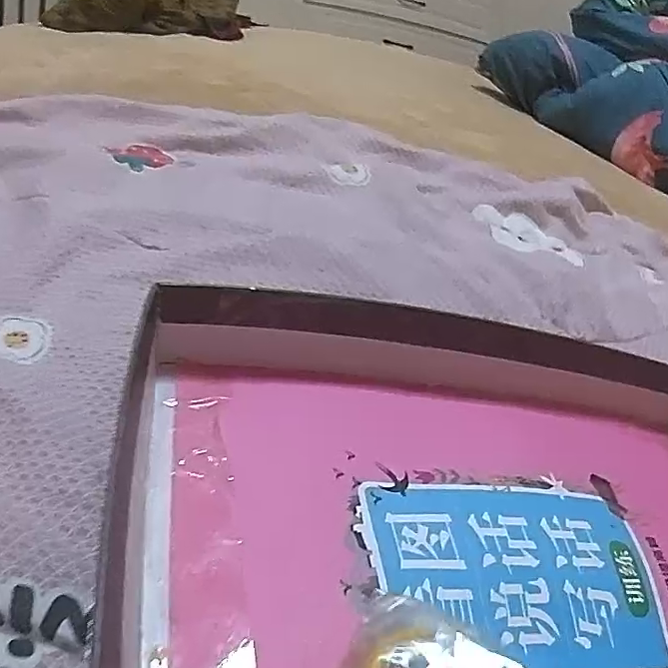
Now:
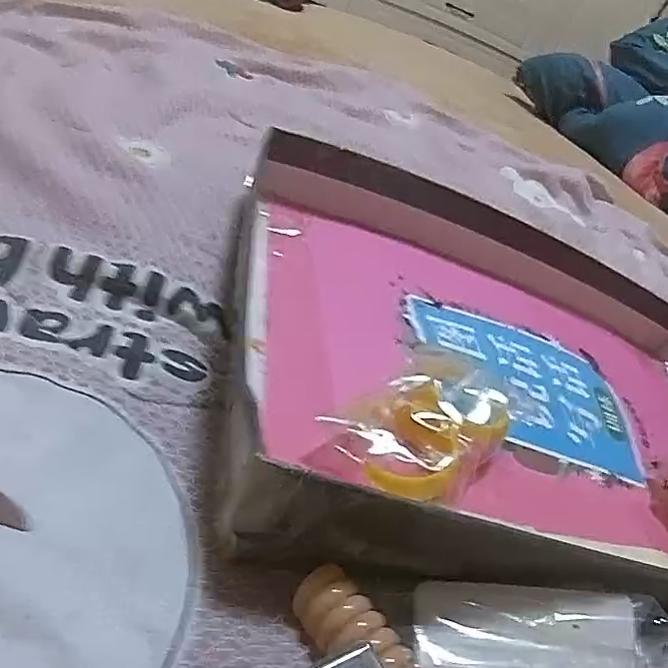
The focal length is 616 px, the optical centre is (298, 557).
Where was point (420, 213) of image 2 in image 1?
[369, 344]
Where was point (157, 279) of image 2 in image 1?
[24, 596]
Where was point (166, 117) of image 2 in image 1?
[47, 271]
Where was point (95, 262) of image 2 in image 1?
out of view
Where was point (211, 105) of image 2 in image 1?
[105, 231]
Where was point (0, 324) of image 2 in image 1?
out of view
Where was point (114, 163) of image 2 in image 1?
out of view
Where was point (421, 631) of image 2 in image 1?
out of view
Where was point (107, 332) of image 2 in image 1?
out of view
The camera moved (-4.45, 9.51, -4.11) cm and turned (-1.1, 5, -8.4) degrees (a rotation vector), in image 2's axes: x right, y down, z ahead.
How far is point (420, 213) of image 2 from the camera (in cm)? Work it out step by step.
In image 1: (369, 344)
Lens distortion: too large to triangulate
Depth by eye ~ 29.2 cm
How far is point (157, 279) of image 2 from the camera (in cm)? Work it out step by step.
In image 1: (24, 596)
Lens distortion: too large to triangulate
Depth by eye ~ 20.4 cm
